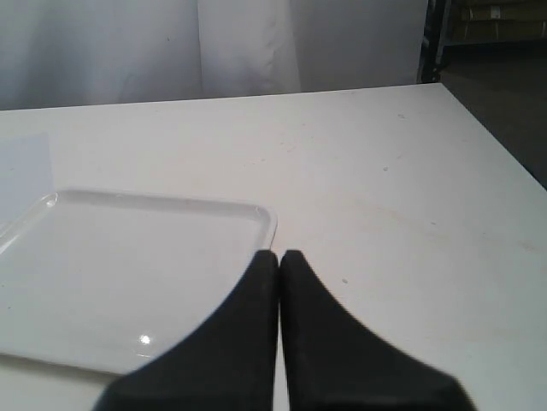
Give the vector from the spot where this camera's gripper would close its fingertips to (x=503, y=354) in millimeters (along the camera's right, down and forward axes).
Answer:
(158, 81, 173)

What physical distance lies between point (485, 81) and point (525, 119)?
2.072ft

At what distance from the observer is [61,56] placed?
2.496 feet

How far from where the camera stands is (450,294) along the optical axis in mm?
339

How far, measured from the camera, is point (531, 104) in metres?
2.661

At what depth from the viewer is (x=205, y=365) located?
0.202ft

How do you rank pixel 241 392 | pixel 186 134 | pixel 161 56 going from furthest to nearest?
pixel 161 56 > pixel 186 134 > pixel 241 392

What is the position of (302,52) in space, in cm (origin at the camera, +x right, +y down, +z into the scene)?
(5.8, -26.2, 82.2)

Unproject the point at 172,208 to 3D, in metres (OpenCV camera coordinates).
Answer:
(-0.105, 0.022, 0.442)

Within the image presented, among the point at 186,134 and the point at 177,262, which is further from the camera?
the point at 186,134

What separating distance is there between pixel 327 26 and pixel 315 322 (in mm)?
802

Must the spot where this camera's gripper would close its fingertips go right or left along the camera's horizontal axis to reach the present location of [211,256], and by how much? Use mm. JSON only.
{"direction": "left", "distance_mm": 57}

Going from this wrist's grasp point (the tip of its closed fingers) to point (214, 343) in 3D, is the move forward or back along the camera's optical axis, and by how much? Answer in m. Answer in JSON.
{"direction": "back", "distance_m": 0.051}

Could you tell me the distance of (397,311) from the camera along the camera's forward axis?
32.7cm

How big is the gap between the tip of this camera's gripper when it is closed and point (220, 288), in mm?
240

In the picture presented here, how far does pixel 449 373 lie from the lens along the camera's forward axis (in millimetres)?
283

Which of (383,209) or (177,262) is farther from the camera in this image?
(383,209)

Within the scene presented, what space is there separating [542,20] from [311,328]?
4.195m

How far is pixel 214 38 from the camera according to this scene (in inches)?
29.59

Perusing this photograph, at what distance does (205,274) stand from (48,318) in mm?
125

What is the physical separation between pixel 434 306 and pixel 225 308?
0.951 feet

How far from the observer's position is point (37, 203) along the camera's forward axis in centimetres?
44.8

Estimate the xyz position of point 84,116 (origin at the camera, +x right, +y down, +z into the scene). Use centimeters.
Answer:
(-29.1, -11.1, 65.5)

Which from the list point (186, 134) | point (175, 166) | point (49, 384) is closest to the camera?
point (49, 384)

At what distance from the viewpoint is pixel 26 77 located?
775 mm

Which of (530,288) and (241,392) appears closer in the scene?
(241,392)

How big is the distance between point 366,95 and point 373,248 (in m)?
0.371
